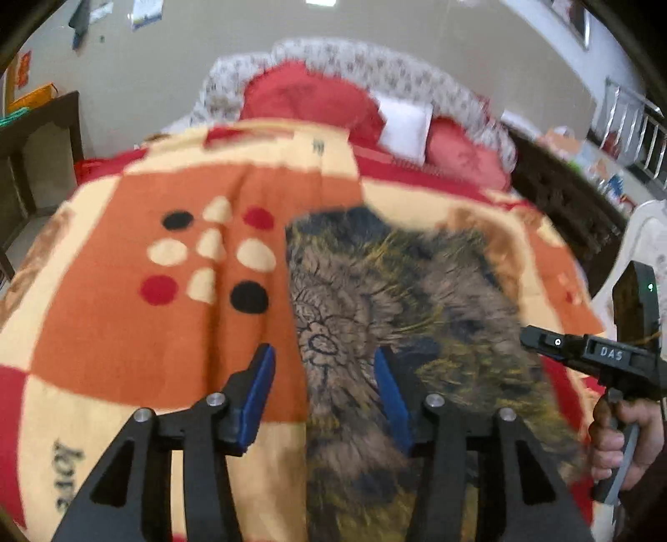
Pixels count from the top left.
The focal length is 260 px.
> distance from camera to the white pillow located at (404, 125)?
Roughly 25.9 in.
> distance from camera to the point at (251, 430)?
Roughly 2.8 in.
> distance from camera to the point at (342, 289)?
Roughly 7.4 in.
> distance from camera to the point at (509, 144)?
Roughly 32.2 in.
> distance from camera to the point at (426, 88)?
Roughly 26.8 in.
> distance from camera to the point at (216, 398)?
Roughly 2.9 in.
